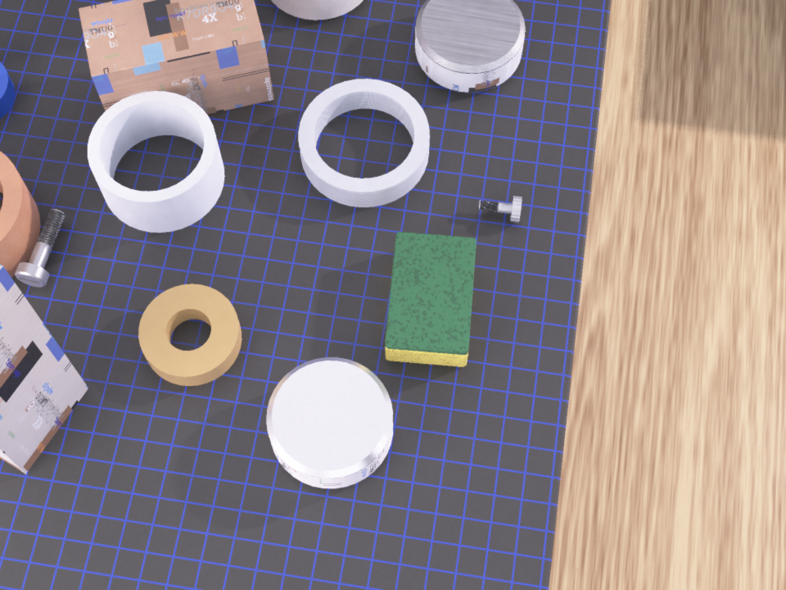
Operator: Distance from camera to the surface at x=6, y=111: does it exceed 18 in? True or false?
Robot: True.
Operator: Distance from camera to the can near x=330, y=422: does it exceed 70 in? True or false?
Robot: False.
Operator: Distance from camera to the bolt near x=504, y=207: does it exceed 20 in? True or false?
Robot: True.
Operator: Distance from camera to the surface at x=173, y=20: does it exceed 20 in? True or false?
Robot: True.
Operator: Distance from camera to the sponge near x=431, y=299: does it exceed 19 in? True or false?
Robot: True.
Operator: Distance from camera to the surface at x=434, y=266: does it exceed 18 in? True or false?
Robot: True.
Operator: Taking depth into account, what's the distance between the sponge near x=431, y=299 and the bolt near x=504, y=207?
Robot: 4.0 in.
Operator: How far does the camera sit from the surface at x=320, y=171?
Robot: 35.2 in.
